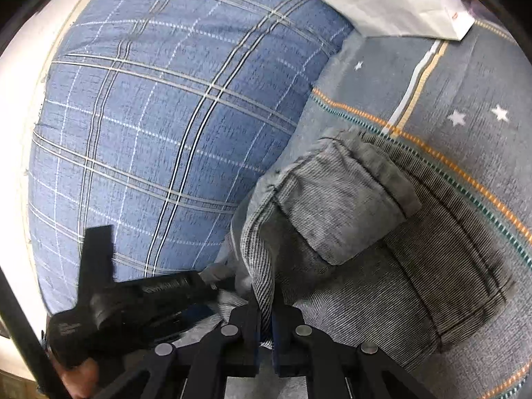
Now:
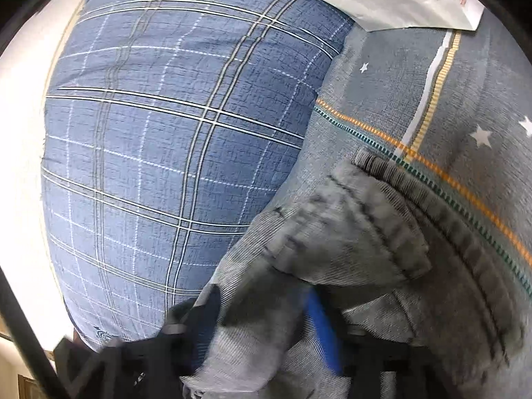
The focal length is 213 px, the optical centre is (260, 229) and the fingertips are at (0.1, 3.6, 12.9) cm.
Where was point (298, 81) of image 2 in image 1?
[297, 72]
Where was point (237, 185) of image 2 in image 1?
[230, 161]
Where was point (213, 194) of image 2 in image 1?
[205, 169]
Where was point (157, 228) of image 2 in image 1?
[144, 201]
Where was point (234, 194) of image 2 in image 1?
[225, 170]
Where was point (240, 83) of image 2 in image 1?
[245, 67]
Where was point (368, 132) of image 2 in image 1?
[358, 116]
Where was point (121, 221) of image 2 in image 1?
[109, 191]
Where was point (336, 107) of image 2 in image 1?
[329, 96]
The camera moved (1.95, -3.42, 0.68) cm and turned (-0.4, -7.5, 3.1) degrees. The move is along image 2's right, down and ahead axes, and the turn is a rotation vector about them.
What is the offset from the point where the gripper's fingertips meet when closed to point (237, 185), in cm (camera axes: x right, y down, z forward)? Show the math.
Match in image 1: (230, 161)
Lens distortion: too large to triangulate
Depth ≈ 27.0 cm
Right of the camera = (x - centre x) * depth / focal length = (237 - 260) * 27.0 / 213 = -2.9 cm
Down from the camera = (y - centre y) * depth / focal length = (185 - 229) * 27.0 / 213 = -5.6 cm
Offset = (right, down, depth) - fingertips = (-2.9, -5.6, 27.0) - (0.1, 3.6, 12.9) = (-3.0, -9.2, 14.1) cm
Between the fingers? no
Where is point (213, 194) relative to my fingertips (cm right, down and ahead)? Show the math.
Match in image 1: (205, 169)
Lens distortion: too large to triangulate
Depth ≈ 27.2 cm
Right of the camera ≈ -6.2 cm
Down from the camera ≈ -4.6 cm
Offset = (right, down, depth) - fingertips = (-6.2, -4.6, 27.2) - (0.1, 3.6, 12.9) = (-6.3, -8.2, 14.3) cm
Between the fingers? no
